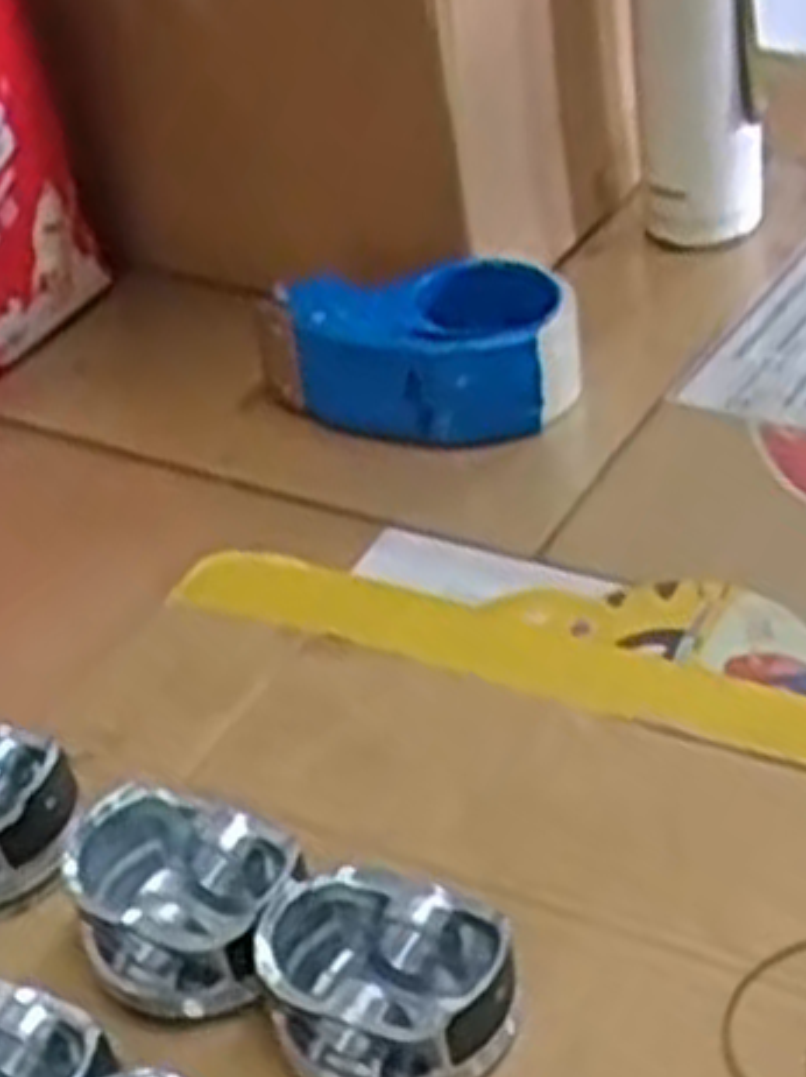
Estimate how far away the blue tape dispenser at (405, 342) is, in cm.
87.6
